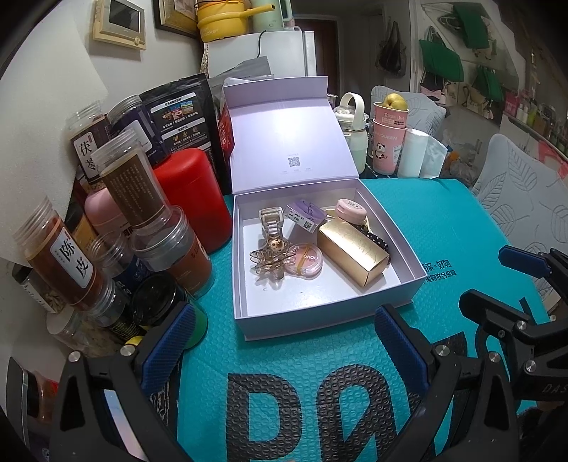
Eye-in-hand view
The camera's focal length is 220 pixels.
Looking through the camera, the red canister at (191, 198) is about 11 inches away.
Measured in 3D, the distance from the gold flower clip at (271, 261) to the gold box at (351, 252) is 4 inches.
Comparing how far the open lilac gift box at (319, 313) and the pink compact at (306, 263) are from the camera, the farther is the pink compact.
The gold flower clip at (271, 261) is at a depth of 11 inches.
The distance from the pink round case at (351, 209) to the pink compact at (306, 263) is 4 inches.
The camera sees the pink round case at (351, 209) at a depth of 12 inches.
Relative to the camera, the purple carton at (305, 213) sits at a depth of 12 inches.
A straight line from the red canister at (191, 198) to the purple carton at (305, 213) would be 6 inches long.
